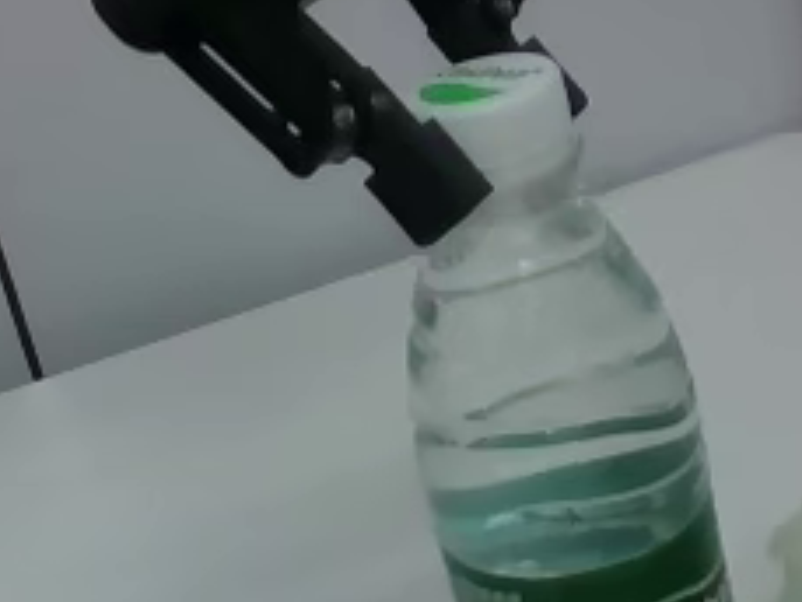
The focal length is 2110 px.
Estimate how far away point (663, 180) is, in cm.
91.4
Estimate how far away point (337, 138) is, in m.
0.40
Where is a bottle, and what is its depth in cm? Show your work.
Position in the image: (597, 526)
Opposite edges: (425, 490), (700, 439)
Size in the image = sqrt((700 - 425)^2 + (490 - 439)^2) = 280 px
Physical size ≈ 5.8 cm
Distance from the camera = focal length * physical size / size in the image = 2110 * 5.8 / 280 = 43.7 cm
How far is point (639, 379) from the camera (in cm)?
42.6
